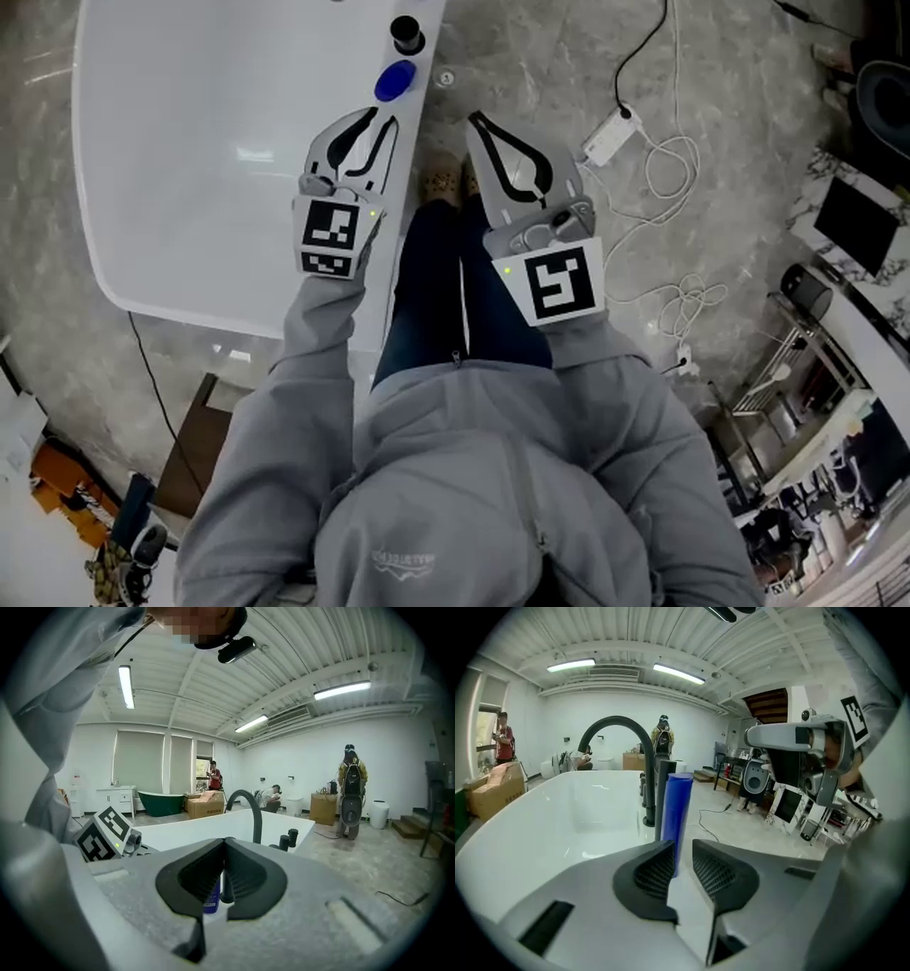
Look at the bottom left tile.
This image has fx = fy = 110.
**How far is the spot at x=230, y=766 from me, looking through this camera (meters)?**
4.524 meters.

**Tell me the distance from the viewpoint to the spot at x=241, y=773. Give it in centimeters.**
488.6 centimeters.

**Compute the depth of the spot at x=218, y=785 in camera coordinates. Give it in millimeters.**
3325 millimeters.

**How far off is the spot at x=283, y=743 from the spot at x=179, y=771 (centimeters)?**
364.2 centimeters.

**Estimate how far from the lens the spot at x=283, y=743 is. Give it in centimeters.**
319.7 centimeters.

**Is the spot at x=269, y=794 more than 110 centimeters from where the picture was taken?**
Yes.

